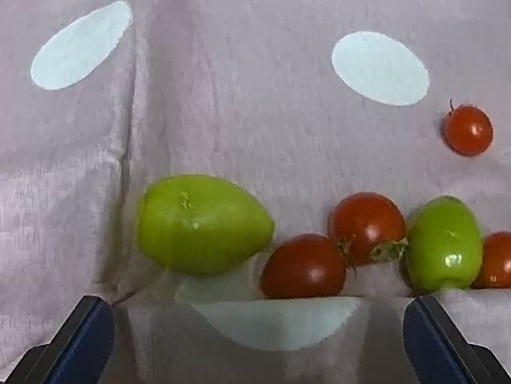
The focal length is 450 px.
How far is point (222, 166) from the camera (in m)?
0.206
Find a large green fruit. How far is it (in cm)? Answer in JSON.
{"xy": [204, 223], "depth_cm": 15.2}
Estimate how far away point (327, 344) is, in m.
0.129
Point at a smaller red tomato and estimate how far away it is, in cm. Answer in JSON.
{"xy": [504, 260], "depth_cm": 16.6}
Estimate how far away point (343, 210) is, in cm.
17.8
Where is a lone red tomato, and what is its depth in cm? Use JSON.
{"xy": [468, 130], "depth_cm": 22.7}
